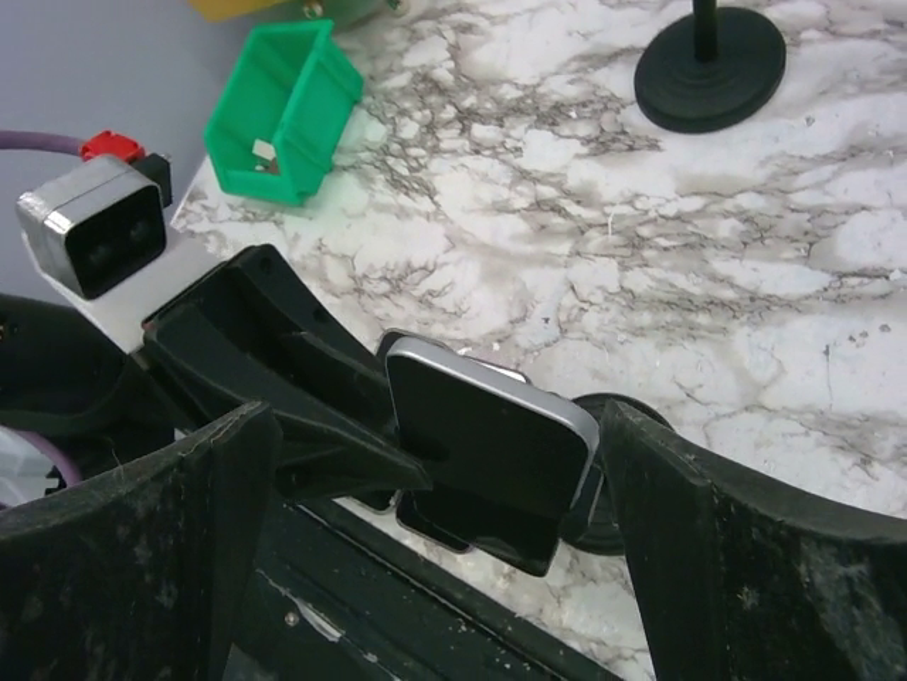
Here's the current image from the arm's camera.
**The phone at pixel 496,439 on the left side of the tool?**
no

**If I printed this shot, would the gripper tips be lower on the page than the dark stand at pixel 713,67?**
yes

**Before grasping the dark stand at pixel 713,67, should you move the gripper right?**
yes

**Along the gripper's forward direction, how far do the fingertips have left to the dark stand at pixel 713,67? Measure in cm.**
around 36.3cm

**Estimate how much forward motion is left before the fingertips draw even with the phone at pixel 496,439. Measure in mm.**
around 16mm

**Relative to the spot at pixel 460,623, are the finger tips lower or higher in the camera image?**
higher

